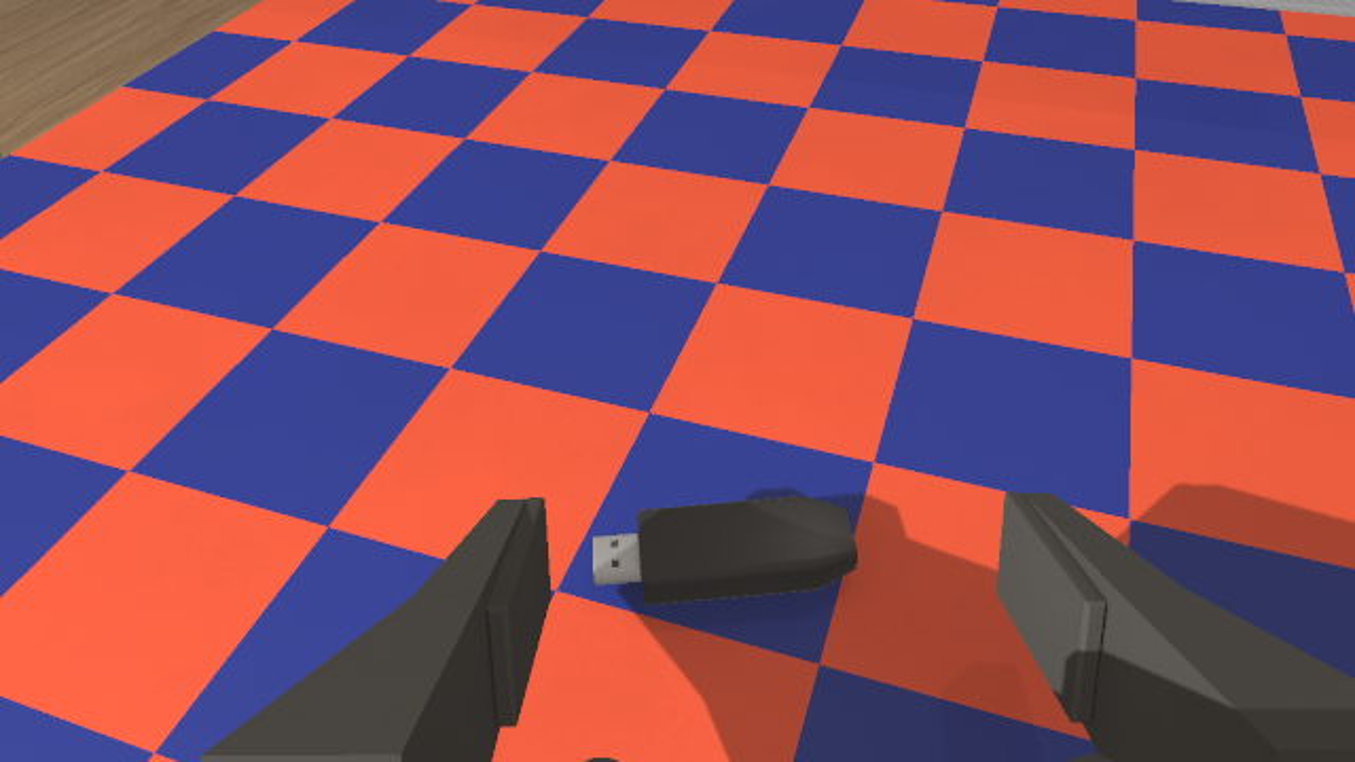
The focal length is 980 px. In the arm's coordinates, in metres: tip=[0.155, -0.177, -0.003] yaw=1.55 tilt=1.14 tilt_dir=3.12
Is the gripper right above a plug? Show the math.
Plug: pixel (729, 549)
Going straight down, the gripper lands at: (769, 610)
Offset right in the picture ≈ -0.005 m
Offset up in the picture ≈ 0.006 m
Picture right, in the arm's axes = (cos(yaw), sin(yaw)) = (cos(1.55), sin(1.55)) = (0.021, 1.000)
Picture up, in the arm's axes = (-sin(yaw), cos(yaw)) = (-1.000, 0.021)
Move = offset right × picture right + offset up × picture up = -0.005 × (0.021, 1.000) + 0.006 × (-1.000, 0.021) = (-0.006, -0.005) m
Target = tip + move = (0.155, -0.177) + (-0.006, -0.005) = (0.149, -0.182) m
Distance to move = √((-0.006)² + (-0.005)²) = 0.008 m
Lined up (within 0.02 m)? 0.008 < 0.02, so yes
